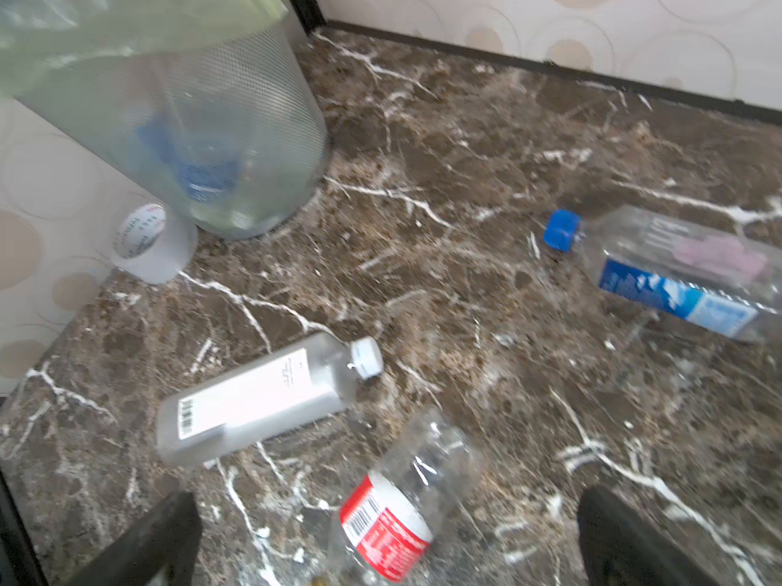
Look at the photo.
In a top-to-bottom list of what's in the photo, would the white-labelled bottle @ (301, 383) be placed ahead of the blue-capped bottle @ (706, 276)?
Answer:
no
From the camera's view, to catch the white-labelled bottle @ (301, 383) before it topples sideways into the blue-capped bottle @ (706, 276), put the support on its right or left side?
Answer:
right
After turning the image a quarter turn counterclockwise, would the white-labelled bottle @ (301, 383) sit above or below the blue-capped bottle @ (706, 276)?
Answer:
below
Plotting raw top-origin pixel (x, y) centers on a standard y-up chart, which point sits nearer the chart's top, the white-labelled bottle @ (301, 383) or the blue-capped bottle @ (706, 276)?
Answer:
the white-labelled bottle
